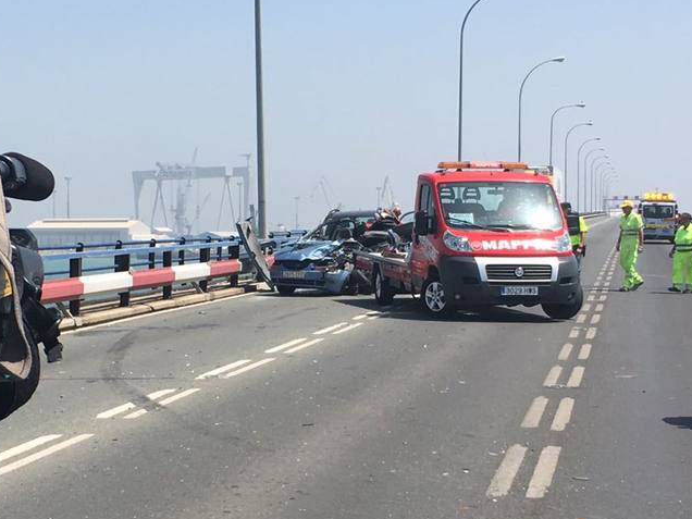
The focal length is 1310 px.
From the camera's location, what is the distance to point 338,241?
29.5 meters

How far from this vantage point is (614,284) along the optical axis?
109 ft

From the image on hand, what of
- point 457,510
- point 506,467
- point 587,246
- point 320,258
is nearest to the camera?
point 457,510

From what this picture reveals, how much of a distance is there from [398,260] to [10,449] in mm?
15107

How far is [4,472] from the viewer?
27.7ft

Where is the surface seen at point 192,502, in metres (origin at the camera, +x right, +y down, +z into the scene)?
(-0.90, 1.42, 7.62)

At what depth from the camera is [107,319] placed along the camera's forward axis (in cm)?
2055

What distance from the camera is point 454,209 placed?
867 inches

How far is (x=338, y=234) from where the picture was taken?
3173 centimetres

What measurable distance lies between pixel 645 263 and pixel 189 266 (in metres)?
25.0

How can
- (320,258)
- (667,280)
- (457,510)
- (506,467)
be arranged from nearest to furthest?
(457,510), (506,467), (320,258), (667,280)

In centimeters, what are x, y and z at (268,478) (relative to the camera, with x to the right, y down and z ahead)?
(-50, 140, 837)

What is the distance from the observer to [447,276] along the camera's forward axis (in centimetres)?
2133

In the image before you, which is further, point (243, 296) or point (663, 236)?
point (663, 236)

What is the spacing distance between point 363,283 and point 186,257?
16.1ft

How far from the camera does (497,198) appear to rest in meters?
22.2

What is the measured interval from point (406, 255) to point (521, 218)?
2411 millimetres

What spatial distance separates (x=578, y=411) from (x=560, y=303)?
33.3 ft

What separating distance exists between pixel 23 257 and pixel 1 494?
621cm

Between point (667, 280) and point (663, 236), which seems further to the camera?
point (663, 236)

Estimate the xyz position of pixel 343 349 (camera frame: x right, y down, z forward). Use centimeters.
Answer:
(-4, 114, 1655)

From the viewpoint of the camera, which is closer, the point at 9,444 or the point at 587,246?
the point at 9,444

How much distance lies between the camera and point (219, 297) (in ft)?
88.5
